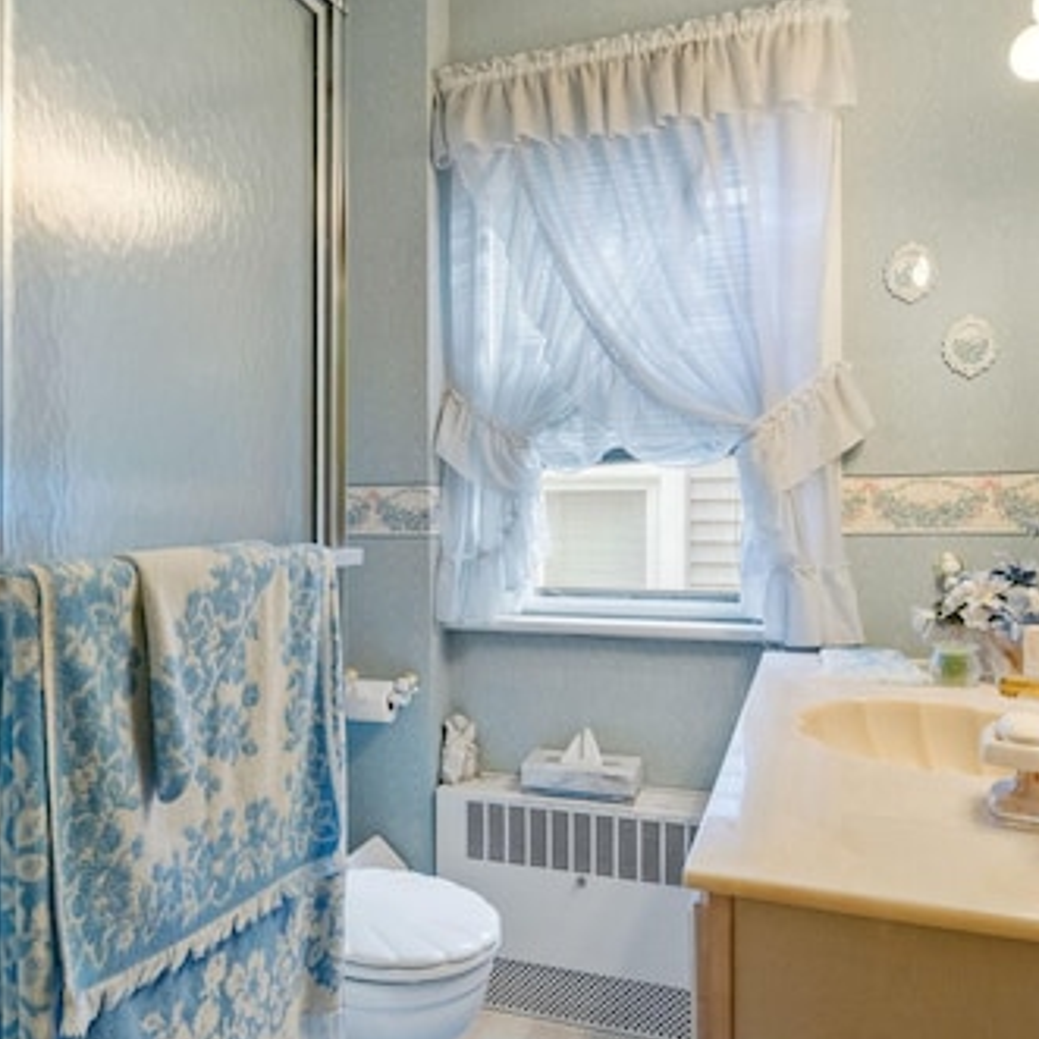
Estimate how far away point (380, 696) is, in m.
2.127
